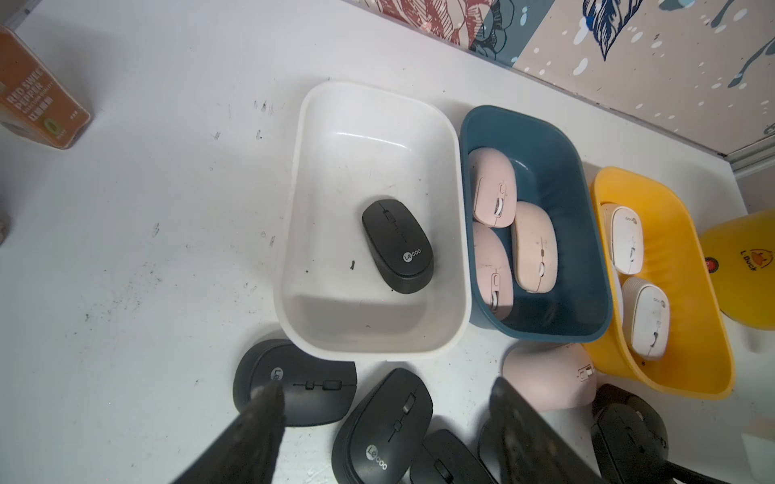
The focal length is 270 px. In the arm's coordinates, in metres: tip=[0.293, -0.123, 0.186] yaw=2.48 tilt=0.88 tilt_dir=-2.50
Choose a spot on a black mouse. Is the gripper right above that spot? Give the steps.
Black mouse: pixel (319, 382)
Where the gripper would land: (332, 365)
Offset right in the image ~ -0.011 m
Offset up in the image ~ -0.011 m
Image right, in the arm's axes = (cos(yaw), sin(yaw)) = (cos(2.48), sin(2.48)) = (-0.789, 0.614)
Image up, in the arm's axes = (-sin(yaw), cos(yaw)) = (-0.614, -0.789)
Move = offset right * image right + offset up * image up = -0.011 * (-0.789, 0.614) + (-0.011) * (-0.614, -0.789) = (0.015, 0.002) m
New position = tip + move = (0.293, -0.123) + (0.015, 0.002) = (0.308, -0.121) m
Distance to move = sqrt(0.015**2 + 0.002**2) = 0.015 m
Lined up (within 0.02 m)? 0.015 < 0.02, so yes
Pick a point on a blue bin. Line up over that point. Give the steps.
Blue bin: pixel (566, 315)
Where the gripper would land: (332, 365)
Offset right in the image ~ 0.259 m
Offset up in the image ~ 0.045 m
Image right, in the arm's axes = (cos(yaw), sin(yaw)) = (cos(2.48), sin(2.48)) = (-0.789, 0.614)
Image up, in the arm's axes = (-sin(yaw), cos(yaw)) = (-0.614, -0.789)
Move = offset right * image right + offset up * image up = 0.259 * (-0.789, 0.614) + 0.045 * (-0.614, -0.789) = (-0.232, 0.124) m
New position = tip + move = (0.293, -0.123) + (-0.232, 0.124) = (0.061, 0.001) m
Distance to move = sqrt((-0.232)**2 + 0.124**2) = 0.263 m
Lined up to begin with (within 0.02 m)? 0.263 >= 0.02, so no
